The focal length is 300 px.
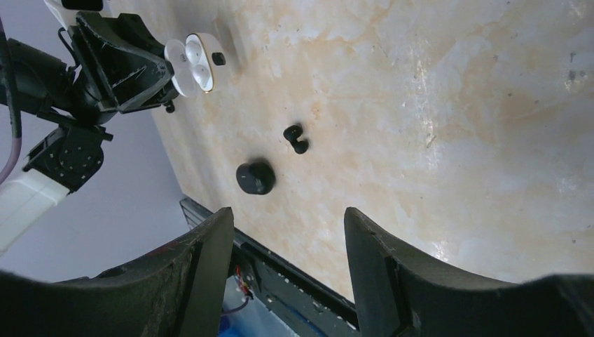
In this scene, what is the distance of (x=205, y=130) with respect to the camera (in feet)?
1.528

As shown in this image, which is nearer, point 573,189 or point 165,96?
point 573,189

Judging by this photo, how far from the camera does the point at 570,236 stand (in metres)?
0.140

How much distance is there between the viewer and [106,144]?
709 mm

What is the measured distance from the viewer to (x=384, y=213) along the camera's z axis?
9.12 inches

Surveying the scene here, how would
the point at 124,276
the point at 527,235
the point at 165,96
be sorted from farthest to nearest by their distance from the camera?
the point at 165,96 → the point at 527,235 → the point at 124,276

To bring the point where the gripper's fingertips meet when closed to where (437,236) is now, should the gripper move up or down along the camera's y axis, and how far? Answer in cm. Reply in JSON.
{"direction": "down", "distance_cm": 2.4}

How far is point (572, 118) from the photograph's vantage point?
0.405 ft

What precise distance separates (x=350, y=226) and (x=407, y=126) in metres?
0.088

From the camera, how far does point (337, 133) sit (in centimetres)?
23.7

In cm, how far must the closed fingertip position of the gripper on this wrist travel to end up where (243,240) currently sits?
41.0

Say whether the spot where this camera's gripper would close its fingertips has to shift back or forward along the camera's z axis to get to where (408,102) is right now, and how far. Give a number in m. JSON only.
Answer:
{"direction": "forward", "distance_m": 0.030}

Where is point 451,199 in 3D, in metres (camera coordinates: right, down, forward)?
(0.093, 0.017, 0.182)

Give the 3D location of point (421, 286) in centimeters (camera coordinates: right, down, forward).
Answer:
(2.5, 2.3, 6.1)

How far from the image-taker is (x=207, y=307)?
0.101 m

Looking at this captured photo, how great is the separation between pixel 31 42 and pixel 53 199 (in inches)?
17.70

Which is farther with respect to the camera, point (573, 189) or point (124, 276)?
point (573, 189)

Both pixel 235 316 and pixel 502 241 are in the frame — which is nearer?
pixel 502 241

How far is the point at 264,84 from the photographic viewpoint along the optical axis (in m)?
0.290

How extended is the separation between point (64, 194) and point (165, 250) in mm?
377

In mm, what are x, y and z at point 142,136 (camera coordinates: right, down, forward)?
(-387, -85, 755)

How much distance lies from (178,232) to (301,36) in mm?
759

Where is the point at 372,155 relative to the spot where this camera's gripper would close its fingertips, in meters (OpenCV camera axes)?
(0.058, -0.031, 0.069)

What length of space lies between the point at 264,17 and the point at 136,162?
2.093ft

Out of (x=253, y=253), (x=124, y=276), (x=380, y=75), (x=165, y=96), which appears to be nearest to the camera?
(x=124, y=276)

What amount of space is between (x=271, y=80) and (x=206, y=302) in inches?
8.64

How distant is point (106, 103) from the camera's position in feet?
1.015
